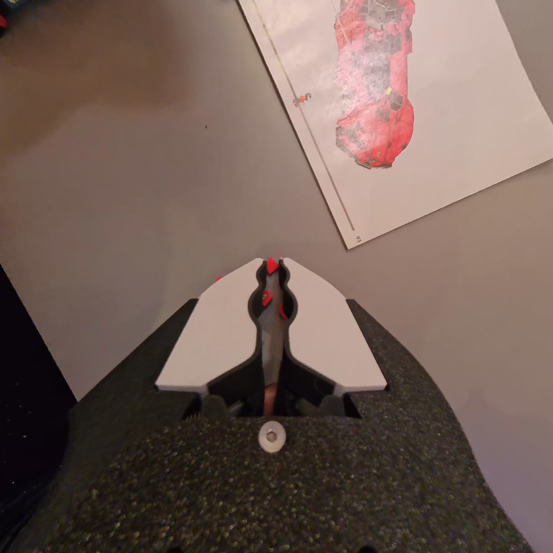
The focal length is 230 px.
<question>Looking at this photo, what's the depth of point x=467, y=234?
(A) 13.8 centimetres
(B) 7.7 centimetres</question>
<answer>A</answer>
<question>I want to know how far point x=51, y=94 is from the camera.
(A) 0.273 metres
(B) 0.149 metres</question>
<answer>B</answer>
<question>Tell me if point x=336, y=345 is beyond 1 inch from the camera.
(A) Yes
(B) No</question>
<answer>A</answer>
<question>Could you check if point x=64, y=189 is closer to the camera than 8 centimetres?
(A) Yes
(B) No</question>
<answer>B</answer>
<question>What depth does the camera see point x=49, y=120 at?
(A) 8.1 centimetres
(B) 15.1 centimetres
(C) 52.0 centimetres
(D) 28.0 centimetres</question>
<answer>B</answer>
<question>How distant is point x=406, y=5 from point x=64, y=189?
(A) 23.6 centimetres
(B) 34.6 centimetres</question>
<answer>A</answer>
